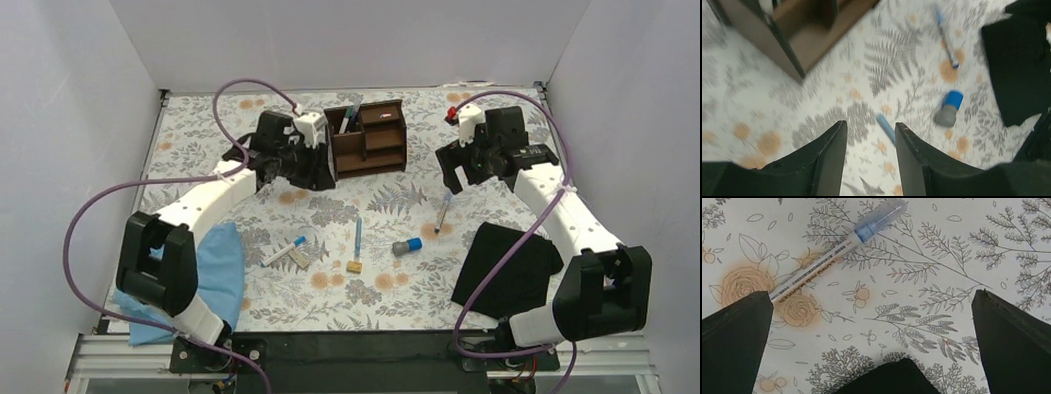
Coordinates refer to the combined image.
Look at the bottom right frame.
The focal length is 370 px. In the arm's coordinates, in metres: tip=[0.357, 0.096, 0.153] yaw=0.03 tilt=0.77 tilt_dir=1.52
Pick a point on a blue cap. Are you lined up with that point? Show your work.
Blue cap: pixel (879, 220)
Going straight down, the gripper lands at: (858, 257)
Error right in the picture ≈ 0.015 m
Error up in the picture ≈ 0.029 m
Picture right, in the arm's axes = (cos(yaw), sin(yaw)) = (cos(0.03), sin(0.03)) = (1.000, 0.030)
Picture up, in the arm's axes = (-sin(yaw), cos(yaw)) = (-0.030, 1.000)
Move = error right × picture right + error up × picture up = 0.015 × (1.000, 0.030) + 0.029 × (-0.030, 1.000) = (0.014, 0.029) m
Target = tip + move = (0.357, 0.096) + (0.014, 0.029) = (0.371, 0.125) m
Length of the move = √(0.014² + 0.029²) = 0.032 m
Lined up (within 0.02 m)? 0.032 ≥ 0.02, so no
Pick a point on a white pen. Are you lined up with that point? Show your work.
White pen: pixel (825, 261)
Going straight down, the gripper lands at: (858, 257)
Error right in the picture ≈ -0.025 m
Error up in the picture ≈ -0.002 m
Picture right, in the arm's axes = (cos(yaw), sin(yaw)) = (cos(0.03), sin(0.03)) = (1.000, 0.030)
Picture up, in the arm's axes = (-sin(yaw), cos(yaw)) = (-0.030, 1.000)
Move = error right × picture right + error up × picture up = -0.025 × (1.000, 0.030) + (-0.002) × (-0.030, 1.000) = (-0.025, -0.003) m
Target = tip + move = (0.357, 0.096) + (-0.025, -0.003) = (0.332, 0.093) m
Length of the move = √((-0.025)² + (-0.003)²) = 0.025 m
Lined up (within 0.02 m)? 0.025 ≥ 0.02, so no
